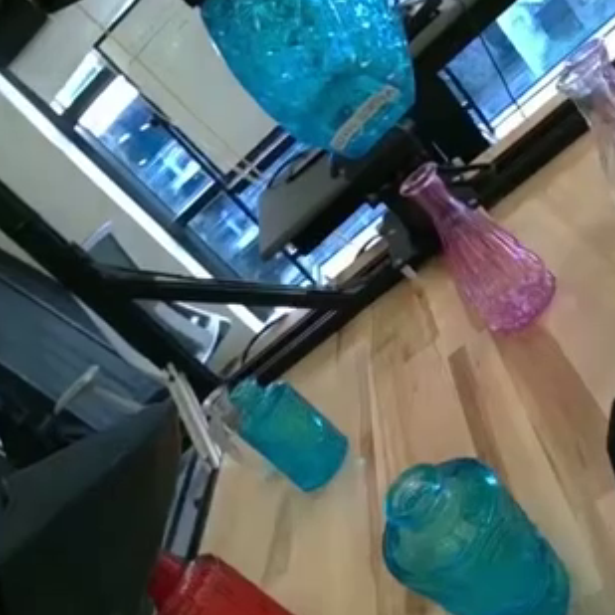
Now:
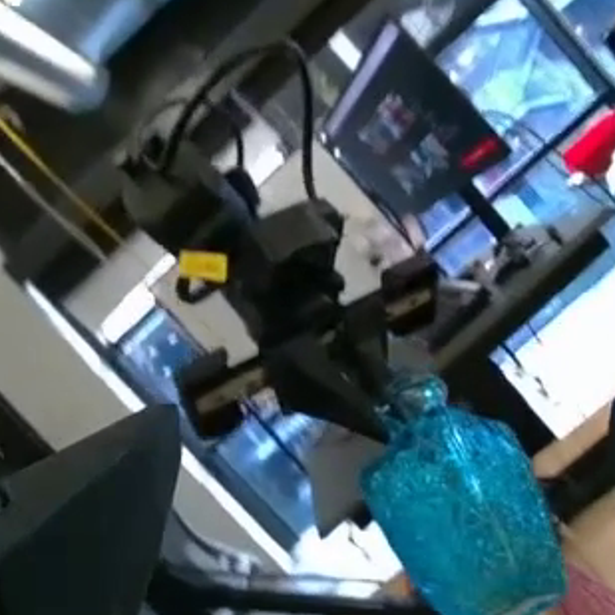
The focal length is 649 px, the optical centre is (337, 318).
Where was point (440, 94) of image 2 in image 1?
out of view
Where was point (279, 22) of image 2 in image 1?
out of view
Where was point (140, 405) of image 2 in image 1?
[105, 177]
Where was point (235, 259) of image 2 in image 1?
out of view
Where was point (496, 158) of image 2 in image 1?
out of view
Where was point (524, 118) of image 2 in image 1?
out of view
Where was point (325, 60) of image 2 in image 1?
out of view
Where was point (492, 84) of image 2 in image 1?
out of view
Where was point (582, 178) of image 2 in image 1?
out of view
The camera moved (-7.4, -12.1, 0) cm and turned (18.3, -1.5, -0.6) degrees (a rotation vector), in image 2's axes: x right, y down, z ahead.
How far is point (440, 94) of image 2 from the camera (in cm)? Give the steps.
Same point in image 1: out of view, so can't triangulate
Depth ≈ 117.3 cm
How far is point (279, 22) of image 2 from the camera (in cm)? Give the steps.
Same point in image 1: out of view, so can't triangulate
Depth ≈ 353.8 cm
